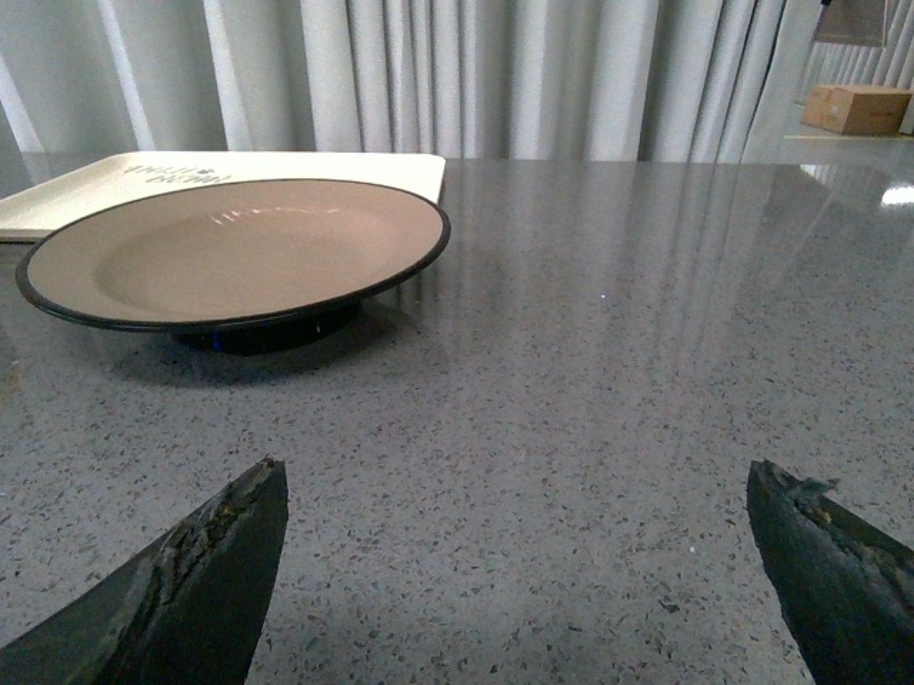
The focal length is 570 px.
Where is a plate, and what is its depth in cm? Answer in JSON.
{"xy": [236, 250], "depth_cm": 38.4}
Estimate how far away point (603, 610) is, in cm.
17.6
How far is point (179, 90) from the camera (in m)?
0.716
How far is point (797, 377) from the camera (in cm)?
28.9
